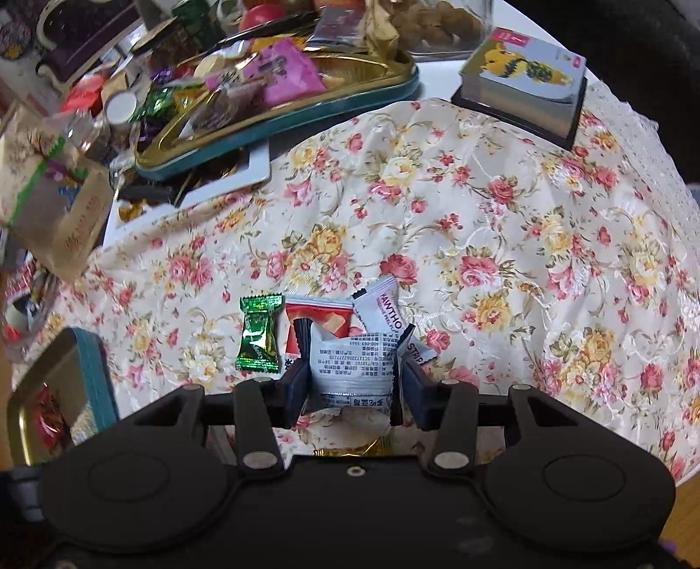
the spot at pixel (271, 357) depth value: 21.5 centimetres
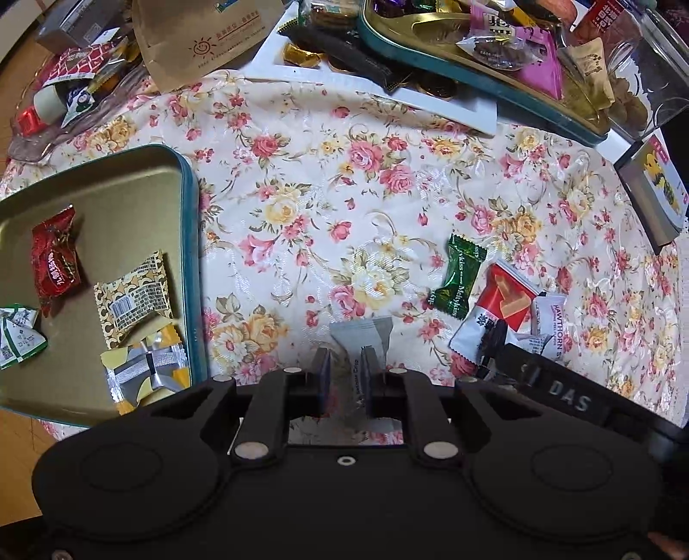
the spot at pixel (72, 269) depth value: 18.7 centimetres
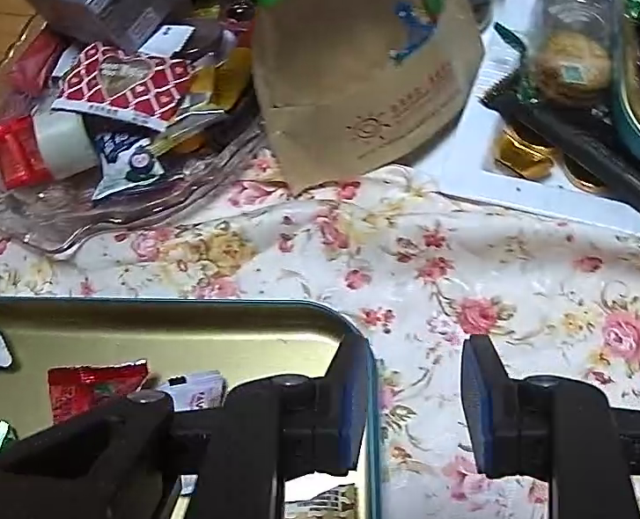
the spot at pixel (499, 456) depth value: 9.8 centimetres
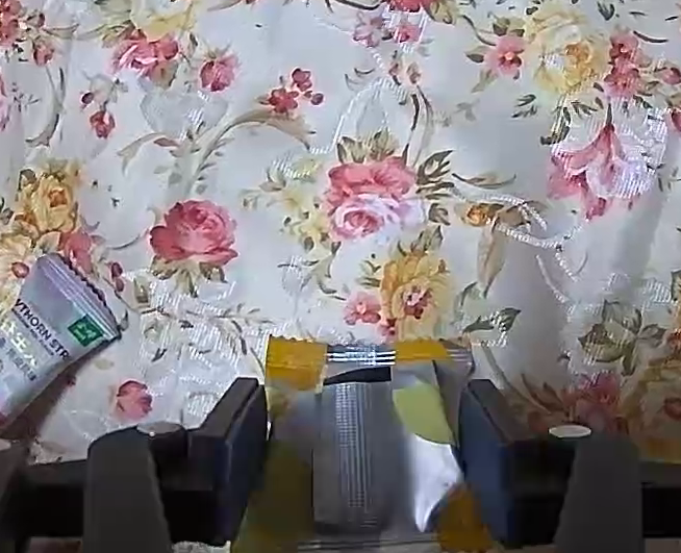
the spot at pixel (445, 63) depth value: 22.5 centimetres
